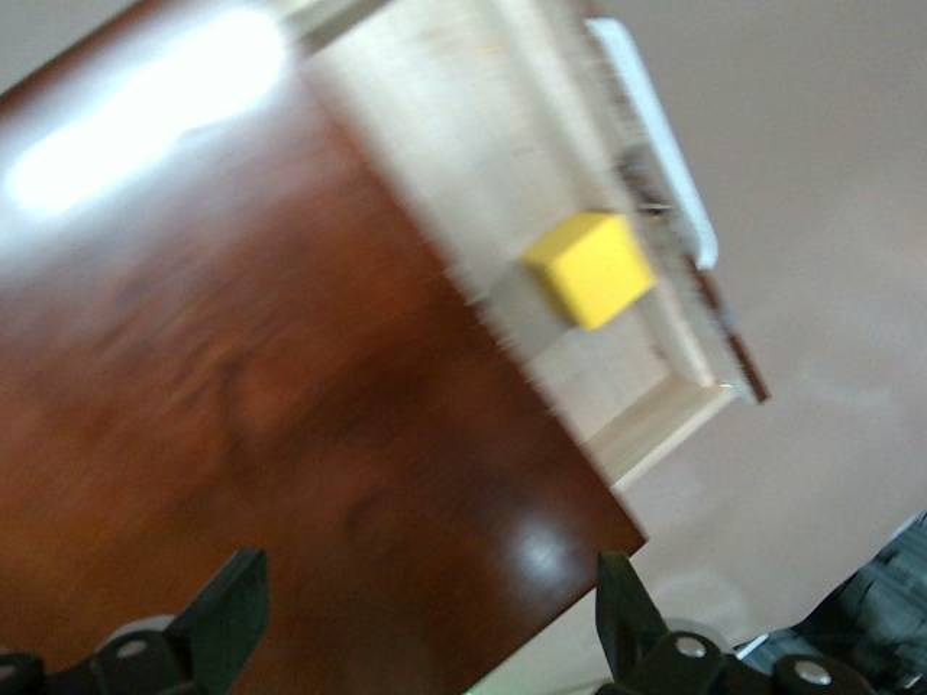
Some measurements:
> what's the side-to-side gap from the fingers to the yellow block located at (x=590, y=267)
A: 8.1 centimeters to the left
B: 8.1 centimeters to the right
B
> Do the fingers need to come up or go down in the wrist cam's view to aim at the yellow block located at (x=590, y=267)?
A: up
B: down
A
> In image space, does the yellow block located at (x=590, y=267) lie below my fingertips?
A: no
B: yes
A
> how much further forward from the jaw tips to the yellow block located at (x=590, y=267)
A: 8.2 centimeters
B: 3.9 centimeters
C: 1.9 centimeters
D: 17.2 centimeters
D
